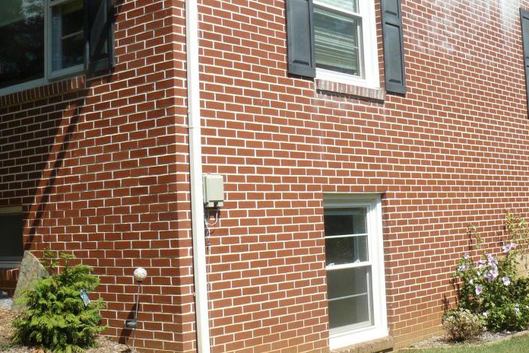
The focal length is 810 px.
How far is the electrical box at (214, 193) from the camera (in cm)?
600.0
